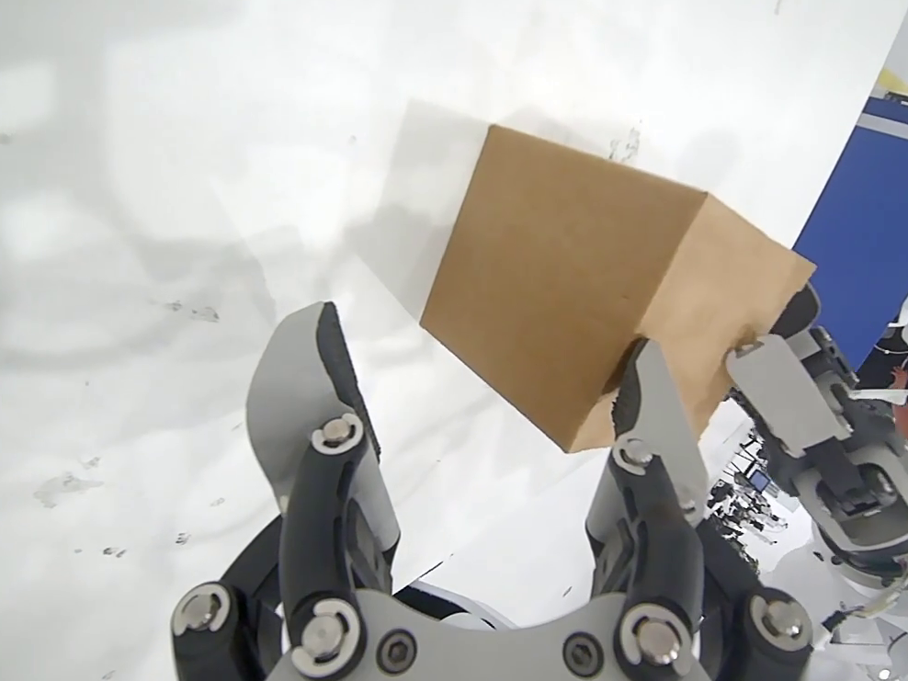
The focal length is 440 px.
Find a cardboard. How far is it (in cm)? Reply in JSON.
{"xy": [569, 255], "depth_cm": 13.5}
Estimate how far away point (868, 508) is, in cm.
17.1
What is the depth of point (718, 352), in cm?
16.1
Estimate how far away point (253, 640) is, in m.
0.070
